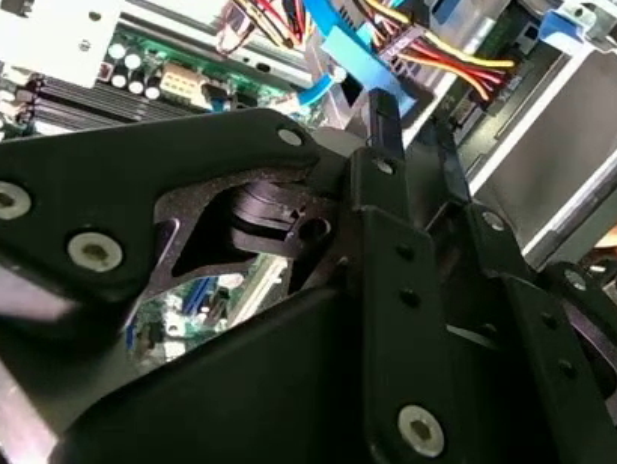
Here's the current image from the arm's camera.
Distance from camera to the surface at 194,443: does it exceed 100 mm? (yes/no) no
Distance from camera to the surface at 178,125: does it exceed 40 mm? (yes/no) yes
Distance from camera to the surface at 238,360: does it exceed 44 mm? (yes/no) yes
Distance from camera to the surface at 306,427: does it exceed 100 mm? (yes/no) no
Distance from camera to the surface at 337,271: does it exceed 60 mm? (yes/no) yes
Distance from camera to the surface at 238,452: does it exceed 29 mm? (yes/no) yes
